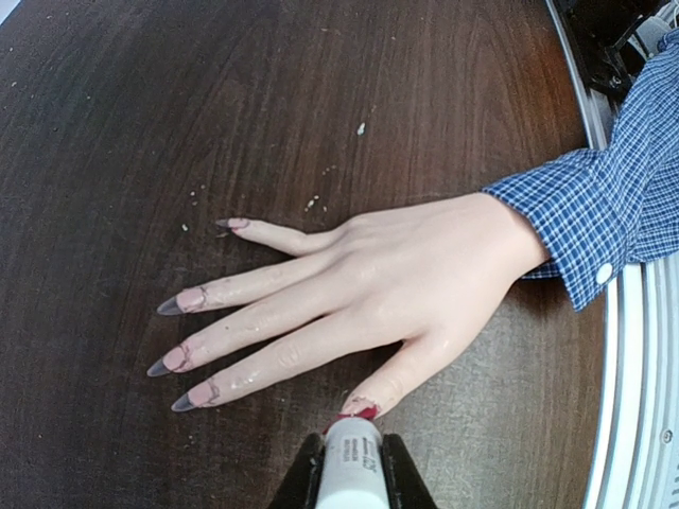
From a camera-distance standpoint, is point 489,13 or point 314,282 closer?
point 314,282

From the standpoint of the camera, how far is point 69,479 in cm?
14.5

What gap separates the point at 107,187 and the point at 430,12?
0.978ft

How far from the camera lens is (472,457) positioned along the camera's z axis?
0.560 feet

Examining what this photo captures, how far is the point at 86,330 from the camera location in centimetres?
17.1

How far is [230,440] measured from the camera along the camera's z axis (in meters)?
0.165

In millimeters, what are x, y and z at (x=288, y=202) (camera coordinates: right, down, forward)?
(-35, -36, 201)

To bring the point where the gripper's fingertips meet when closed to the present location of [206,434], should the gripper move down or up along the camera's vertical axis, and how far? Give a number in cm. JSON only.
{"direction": "down", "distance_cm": 3.6}

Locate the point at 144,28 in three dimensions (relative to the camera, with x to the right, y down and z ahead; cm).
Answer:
(-18.5, -21.4, 23.7)

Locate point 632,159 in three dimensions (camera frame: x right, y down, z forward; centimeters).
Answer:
(18.0, -6.7, 17.2)

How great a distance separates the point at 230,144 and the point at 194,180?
0.032 metres

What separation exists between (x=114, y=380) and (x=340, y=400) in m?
0.129

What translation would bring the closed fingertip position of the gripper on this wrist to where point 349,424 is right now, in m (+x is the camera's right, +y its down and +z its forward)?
(-0.001, -0.008, 0.000)

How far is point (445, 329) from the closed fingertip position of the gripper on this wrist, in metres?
0.077

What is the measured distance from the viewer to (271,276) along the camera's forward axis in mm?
162

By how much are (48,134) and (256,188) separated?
19.7 centimetres

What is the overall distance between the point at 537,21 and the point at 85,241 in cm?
44.5

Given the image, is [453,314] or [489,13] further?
[489,13]

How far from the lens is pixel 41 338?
6.55 inches

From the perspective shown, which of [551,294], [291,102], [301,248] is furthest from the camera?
[291,102]

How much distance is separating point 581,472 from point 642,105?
0.269 m

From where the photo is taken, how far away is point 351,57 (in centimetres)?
23.6

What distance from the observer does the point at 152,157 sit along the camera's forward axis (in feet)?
0.666

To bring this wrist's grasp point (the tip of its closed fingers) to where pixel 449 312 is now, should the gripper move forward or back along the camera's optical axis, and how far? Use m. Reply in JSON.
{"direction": "forward", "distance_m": 0.061}

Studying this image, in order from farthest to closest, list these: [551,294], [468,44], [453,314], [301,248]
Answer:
[468,44] → [551,294] → [301,248] → [453,314]

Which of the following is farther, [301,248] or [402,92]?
[402,92]

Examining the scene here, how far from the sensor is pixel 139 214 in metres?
0.192
